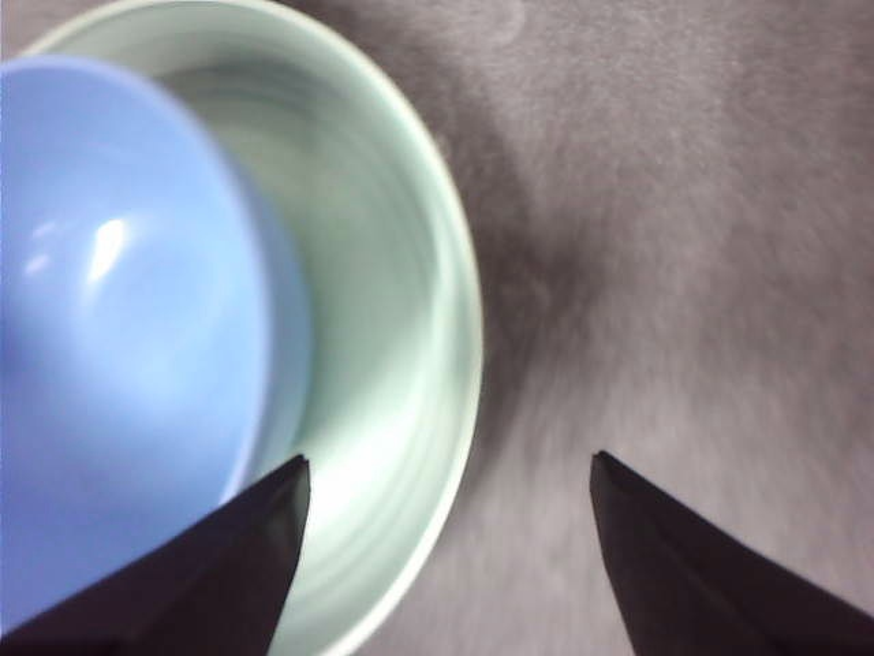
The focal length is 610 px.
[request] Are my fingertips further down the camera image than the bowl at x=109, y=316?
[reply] yes
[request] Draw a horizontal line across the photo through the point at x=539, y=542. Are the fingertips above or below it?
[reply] above
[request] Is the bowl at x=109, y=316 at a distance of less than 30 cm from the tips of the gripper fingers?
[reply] yes
